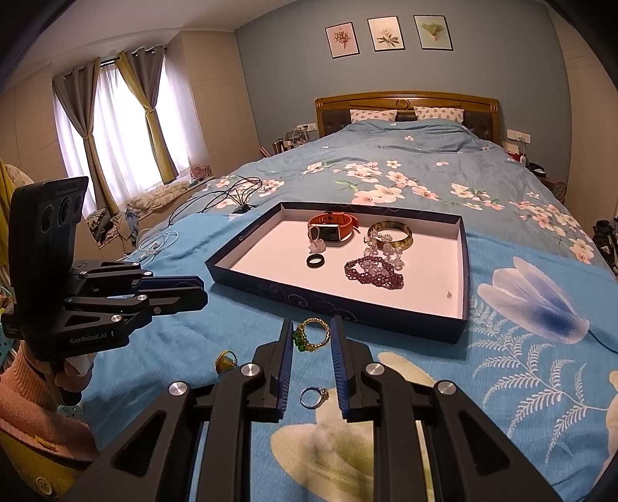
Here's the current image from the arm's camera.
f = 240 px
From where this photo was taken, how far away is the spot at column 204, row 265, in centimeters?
34.3 cm

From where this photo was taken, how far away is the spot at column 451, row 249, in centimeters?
26.8 cm

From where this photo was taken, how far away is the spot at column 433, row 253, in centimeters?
26.9 cm

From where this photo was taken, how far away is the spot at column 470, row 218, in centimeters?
46.6 cm

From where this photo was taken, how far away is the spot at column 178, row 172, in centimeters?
220.9 cm

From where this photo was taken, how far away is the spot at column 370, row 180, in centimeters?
66.1 cm

